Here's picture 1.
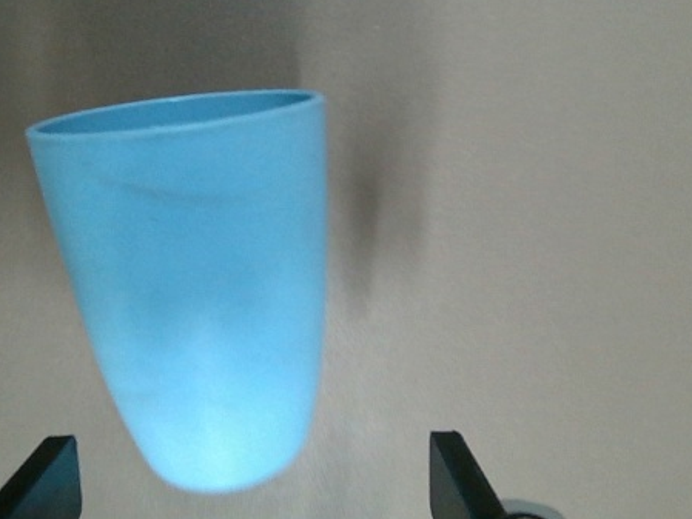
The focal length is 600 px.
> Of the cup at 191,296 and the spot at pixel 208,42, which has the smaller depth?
The cup at 191,296.
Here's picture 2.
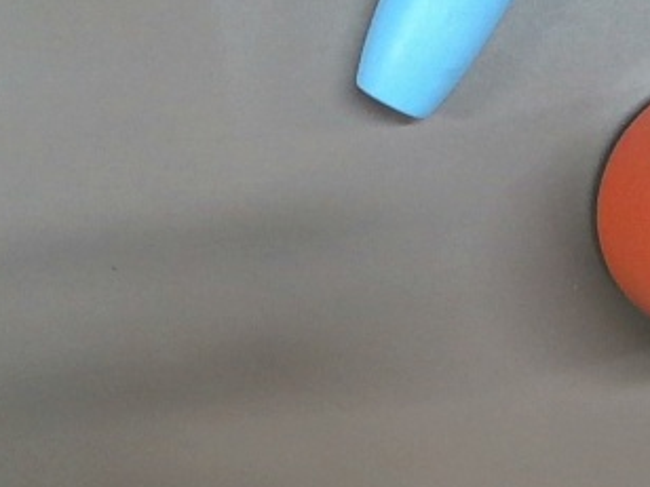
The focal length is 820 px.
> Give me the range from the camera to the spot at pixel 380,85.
~52.1 cm.
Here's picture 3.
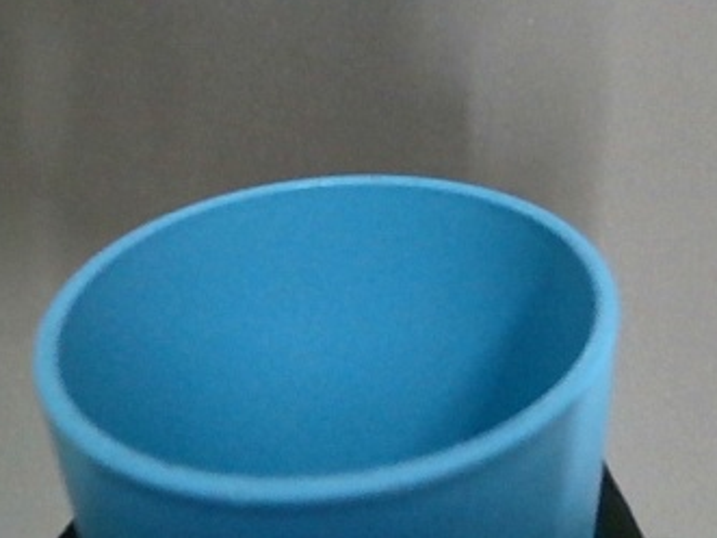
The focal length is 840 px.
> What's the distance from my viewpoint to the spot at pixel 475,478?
~9.2 cm.
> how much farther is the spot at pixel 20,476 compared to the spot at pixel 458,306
~5.0 cm.
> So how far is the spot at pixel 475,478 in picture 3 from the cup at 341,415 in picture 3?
~6.8 cm.
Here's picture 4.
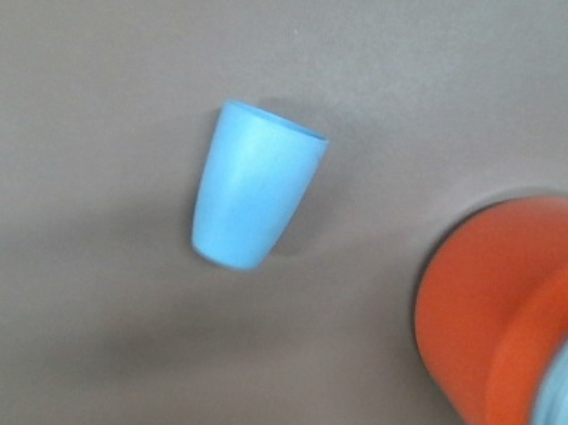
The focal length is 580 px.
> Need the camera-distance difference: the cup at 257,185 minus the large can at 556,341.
~11.7 cm.
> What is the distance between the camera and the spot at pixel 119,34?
~43.0 cm.
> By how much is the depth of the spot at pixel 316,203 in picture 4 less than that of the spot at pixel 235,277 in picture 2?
14.6 cm.
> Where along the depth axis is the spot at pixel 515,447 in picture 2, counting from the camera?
~60.6 cm.
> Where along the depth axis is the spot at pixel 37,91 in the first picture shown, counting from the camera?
~18.1 cm.
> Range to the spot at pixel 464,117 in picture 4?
~44.1 cm.
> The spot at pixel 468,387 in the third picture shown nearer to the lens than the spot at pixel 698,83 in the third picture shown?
Yes.
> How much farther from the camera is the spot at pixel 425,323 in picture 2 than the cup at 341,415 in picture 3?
43.4 cm.
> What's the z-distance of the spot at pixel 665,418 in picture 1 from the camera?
~25.0 cm.
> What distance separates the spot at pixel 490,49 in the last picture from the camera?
~43.4 cm.
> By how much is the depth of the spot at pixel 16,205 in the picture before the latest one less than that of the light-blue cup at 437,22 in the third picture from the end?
30.9 cm.
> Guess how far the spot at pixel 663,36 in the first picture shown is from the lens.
~20.9 cm.
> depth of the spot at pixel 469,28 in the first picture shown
~19.9 cm.
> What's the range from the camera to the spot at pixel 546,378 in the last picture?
~26.2 cm.
